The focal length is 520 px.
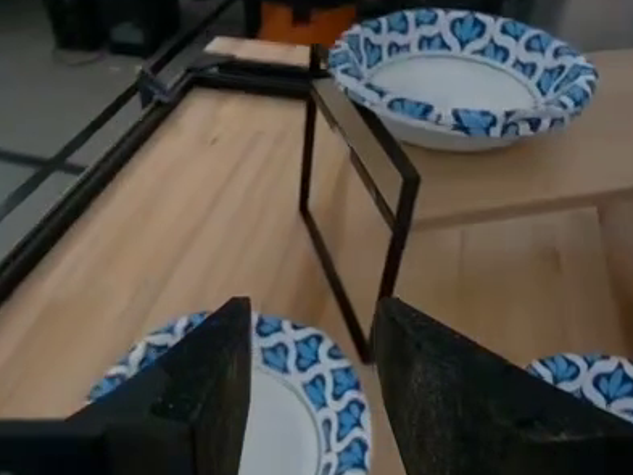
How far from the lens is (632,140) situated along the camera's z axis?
16.07 inches

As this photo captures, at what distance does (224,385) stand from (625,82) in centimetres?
52.4

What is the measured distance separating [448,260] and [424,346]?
44.4cm

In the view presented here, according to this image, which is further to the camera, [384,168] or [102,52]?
[102,52]

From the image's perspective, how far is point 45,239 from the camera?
1.626ft

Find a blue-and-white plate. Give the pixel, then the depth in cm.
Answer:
(284, 424), 37.9 cm

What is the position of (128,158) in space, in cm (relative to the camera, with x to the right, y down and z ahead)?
(-23.0, -9.7, 61.9)

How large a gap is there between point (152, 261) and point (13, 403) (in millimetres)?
173

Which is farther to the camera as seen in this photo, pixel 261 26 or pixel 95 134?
pixel 261 26

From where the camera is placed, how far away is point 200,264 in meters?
0.50

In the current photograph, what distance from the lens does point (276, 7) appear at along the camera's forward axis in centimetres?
233.0

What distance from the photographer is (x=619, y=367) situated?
14.67 inches

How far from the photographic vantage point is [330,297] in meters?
0.47

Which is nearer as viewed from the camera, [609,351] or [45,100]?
[609,351]

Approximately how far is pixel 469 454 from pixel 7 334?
0.46 meters

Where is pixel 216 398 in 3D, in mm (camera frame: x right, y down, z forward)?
(-13, 22, 69)

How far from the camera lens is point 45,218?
514 millimetres

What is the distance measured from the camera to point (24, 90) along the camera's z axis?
8.199 ft
